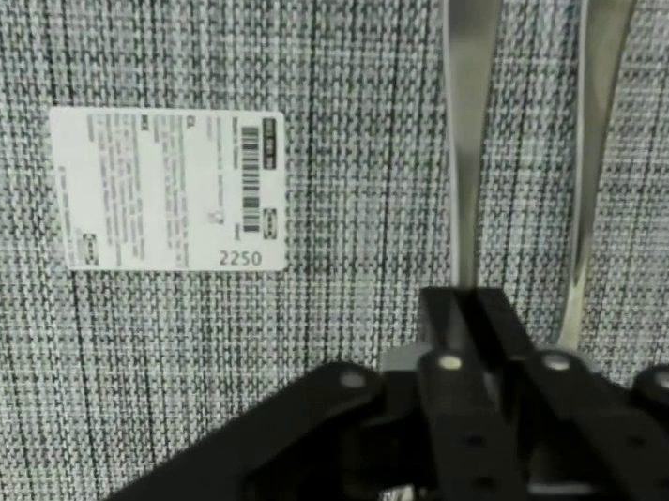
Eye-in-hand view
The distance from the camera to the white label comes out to 7 inches.
